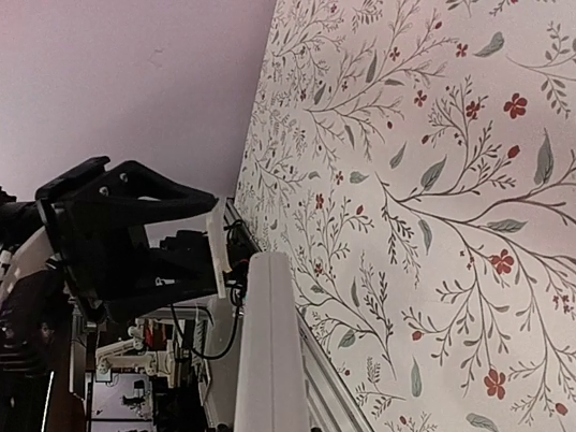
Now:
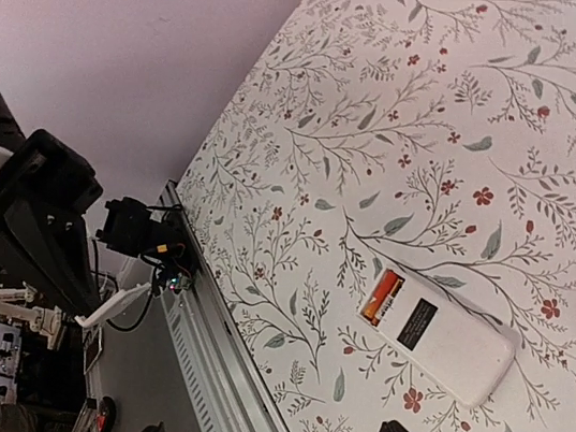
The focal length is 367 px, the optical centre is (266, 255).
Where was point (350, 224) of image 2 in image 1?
[386, 189]
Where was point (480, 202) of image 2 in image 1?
[514, 114]
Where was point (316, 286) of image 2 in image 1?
[372, 269]
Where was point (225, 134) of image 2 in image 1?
[259, 136]
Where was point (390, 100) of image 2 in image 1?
[387, 38]
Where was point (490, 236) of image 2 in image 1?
[539, 153]
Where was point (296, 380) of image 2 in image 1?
[374, 379]
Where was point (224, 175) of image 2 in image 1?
[268, 177]
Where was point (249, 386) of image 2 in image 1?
[334, 393]
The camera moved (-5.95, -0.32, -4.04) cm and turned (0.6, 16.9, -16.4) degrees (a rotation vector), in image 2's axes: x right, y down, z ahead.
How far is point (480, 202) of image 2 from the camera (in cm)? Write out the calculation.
Match in image 1: (514, 114)
Lens distortion: too large to triangulate
Depth ≈ 25.7 cm
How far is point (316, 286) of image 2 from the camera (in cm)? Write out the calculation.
Match in image 1: (372, 269)
Lens distortion: small
With the camera's turn undone = (372, 269) rotated by (-0.6, -16.9, 16.4) degrees = (254, 285)
Parallax in x = 254 - 316 = -62 px
Pixels from centre = 254 - 266 = -12 px
Depth = (focal length × move right - pixels from centre × move ahead) / parallax = (367 × (-5.95) - (-12) × (-4.04)) / (-62) = (-2183.65 - 48.48) / (-62) = -2232.13 / (-62) = 36.0 cm
